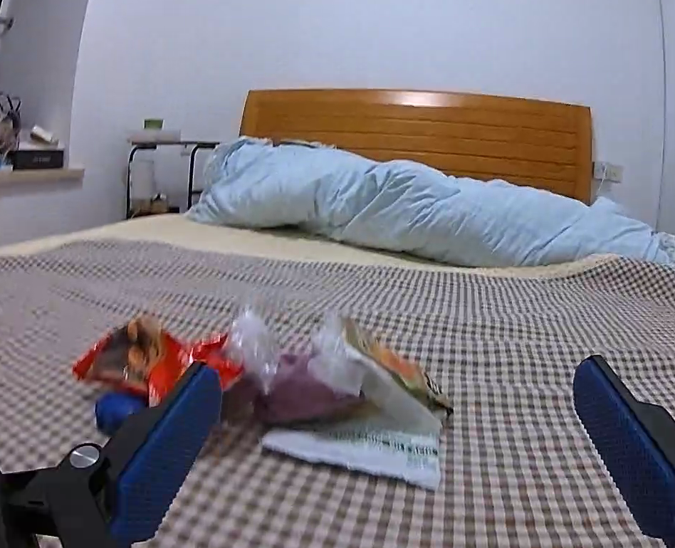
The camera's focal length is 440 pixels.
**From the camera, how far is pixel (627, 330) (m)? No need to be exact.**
0.53 meters.

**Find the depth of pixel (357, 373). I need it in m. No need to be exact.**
0.32 meters.

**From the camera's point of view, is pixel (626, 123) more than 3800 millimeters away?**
No.

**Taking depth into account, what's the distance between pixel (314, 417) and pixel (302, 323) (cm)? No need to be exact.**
25 centimeters.

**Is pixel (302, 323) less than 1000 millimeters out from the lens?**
Yes.

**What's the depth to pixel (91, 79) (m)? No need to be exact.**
1.74 meters.

